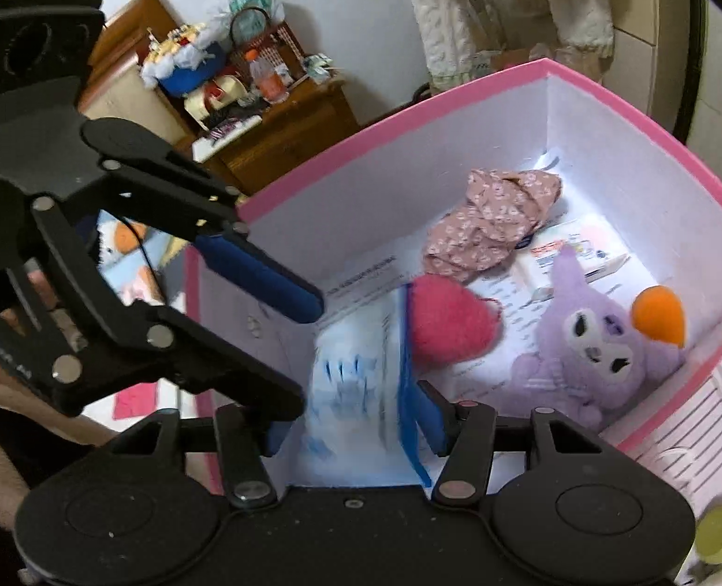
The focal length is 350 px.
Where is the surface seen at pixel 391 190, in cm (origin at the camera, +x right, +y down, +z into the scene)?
(2.1, -7.0, 22.9)

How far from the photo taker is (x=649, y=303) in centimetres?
15.4

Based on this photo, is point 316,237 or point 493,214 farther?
point 316,237

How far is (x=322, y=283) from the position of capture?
10.83 inches

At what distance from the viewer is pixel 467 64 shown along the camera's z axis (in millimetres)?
637

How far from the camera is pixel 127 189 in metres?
0.107

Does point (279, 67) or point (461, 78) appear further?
point (279, 67)

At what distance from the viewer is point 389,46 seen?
1.061 metres

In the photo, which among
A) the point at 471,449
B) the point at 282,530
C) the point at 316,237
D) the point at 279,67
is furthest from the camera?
the point at 279,67

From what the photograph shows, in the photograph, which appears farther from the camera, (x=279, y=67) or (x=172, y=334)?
(x=279, y=67)

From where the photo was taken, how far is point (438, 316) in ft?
0.649

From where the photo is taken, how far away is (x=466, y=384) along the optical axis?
0.673 feet

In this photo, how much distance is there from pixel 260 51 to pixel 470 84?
0.892 m

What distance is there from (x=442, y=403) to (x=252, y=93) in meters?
0.995

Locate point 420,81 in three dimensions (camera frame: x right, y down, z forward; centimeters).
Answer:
(24.4, -87.0, 121.8)

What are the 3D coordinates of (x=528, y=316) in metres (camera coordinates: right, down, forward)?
(0.111, 0.015, 0.211)

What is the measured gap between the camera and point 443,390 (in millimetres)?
209

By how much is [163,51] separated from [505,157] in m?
0.940

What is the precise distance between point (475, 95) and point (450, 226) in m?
0.090

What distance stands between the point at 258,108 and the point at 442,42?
50.4cm

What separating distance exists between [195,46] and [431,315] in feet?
3.110

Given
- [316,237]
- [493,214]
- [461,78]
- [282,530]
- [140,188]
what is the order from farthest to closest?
[461,78], [316,237], [493,214], [140,188], [282,530]

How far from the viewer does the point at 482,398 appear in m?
0.197
